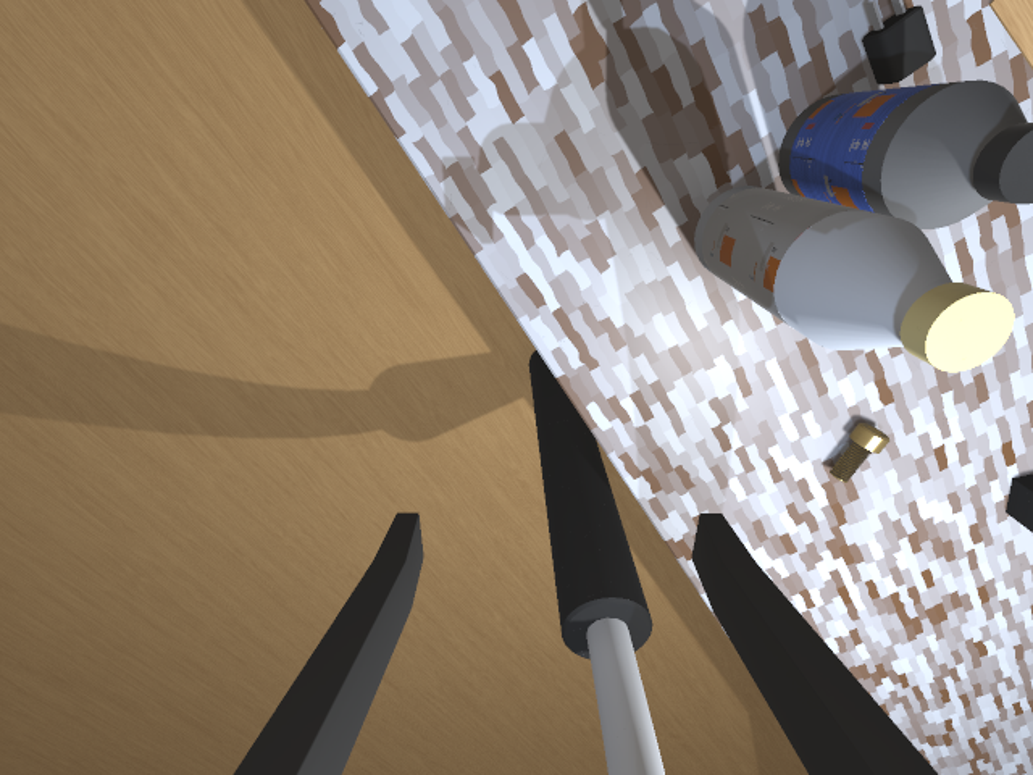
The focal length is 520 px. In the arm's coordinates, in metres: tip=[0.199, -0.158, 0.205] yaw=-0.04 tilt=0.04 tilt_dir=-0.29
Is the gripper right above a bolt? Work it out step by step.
Bolt: at (859, 449)
Going straight down, the gripper lands at: (522, 285)
Error right in the image ≈ 0.276 m
Error up in the image ≈ -0.137 m
Image right, in the arm's axes = (cos(yaw), sin(yaw)) = (cos(-0.04), sin(-0.04)) = (0.999, -0.040)
Image up, in the arm's axes = (-sin(yaw), cos(yaw)) = (0.040, 0.999)
Move = error right × image right + error up × image up = 0.276 × (0.999, -0.040) + (-0.137) × (0.040, 0.999) = (0.270, -0.148) m
Target = tip + move = (0.199, -0.158) + (0.270, -0.148) = (0.469, -0.306) m
Distance to move = √(0.270² + (-0.148)²) = 0.308 m
Lined up (within 0.02 m)? 0.308 ≥ 0.02, so no
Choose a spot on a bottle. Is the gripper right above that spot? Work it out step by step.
Bottle: at (849, 278)
Going straight down, the gripper lands at: (522, 285)
Error right in the image ≈ 0.130 m
Error up in the image ≈ 0.043 m
Image right, in the arm's axes = (cos(yaw), sin(yaw)) = (cos(-0.04), sin(-0.04)) = (0.999, -0.040)
Image up, in the arm's axes = (-sin(yaw), cos(yaw)) = (0.040, 0.999)
Move = error right × image right + error up × image up = 0.130 × (0.999, -0.040) + 0.043 × (0.040, 0.999) = (0.132, 0.038) m
Target = tip + move = (0.199, -0.158) + (0.132, 0.038) = (0.331, -0.120) m
Distance to move = √(0.132² + 0.038²) = 0.137 m
Lined up (within 0.02 m)? 0.137 ≥ 0.02, so no
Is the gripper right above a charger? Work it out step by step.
Charger: at (898, 42)
Going straight down, the gripper lands at: (522, 285)
Error right in the image ≈ 0.212 m
Error up in the image ≈ 0.143 m
Image right, in the arm's axes = (cos(yaw), sin(yaw)) = (cos(-0.04), sin(-0.04)) = (0.999, -0.040)
Image up, in the arm's axes = (-sin(yaw), cos(yaw)) = (0.040, 0.999)
Move = error right × image right + error up × image up = 0.212 × (0.999, -0.040) + 0.143 × (0.040, 0.999) = (0.218, 0.134) m
Target = tip + move = (0.199, -0.158) + (0.218, 0.134) = (0.417, -0.024) m
Distance to move = √(0.218² + 0.134²) = 0.256 m
Lined up (within 0.02 m)? 0.256 ≥ 0.02, so no
